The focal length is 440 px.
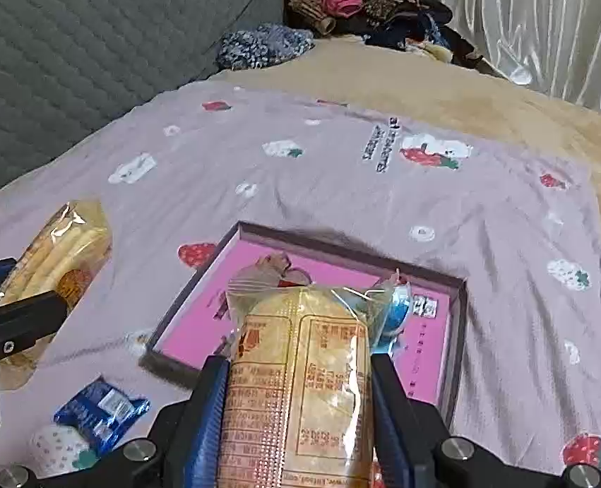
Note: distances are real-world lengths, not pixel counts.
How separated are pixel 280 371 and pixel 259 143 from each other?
0.731 metres

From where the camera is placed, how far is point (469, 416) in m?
0.390

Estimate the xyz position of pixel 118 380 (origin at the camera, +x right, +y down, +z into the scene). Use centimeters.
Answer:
(-18.7, 13.9, 40.4)

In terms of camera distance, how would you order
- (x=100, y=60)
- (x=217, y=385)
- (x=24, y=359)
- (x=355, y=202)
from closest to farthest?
(x=217, y=385), (x=24, y=359), (x=355, y=202), (x=100, y=60)

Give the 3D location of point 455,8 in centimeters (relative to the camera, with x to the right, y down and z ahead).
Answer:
(88.2, -134.5, 210.1)

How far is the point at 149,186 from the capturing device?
66.6cm

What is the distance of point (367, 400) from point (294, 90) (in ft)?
3.547

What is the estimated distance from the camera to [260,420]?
0.320 feet

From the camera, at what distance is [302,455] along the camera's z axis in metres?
0.091

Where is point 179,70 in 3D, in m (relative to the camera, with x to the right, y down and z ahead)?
(-0.342, -0.492, 1.126)

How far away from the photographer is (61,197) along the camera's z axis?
626 mm

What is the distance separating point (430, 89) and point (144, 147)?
86.1 cm

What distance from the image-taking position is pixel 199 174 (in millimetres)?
704

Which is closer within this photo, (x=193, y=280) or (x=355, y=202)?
(x=193, y=280)

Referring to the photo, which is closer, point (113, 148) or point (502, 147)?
point (113, 148)

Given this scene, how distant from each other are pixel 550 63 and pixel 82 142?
2448 millimetres

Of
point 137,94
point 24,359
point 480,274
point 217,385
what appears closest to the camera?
point 217,385

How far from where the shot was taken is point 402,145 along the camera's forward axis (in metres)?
0.839

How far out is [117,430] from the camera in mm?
345

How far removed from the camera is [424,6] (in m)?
1.868

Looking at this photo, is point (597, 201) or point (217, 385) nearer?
point (217, 385)

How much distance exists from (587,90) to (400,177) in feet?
7.398

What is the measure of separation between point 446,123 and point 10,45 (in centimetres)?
98.1
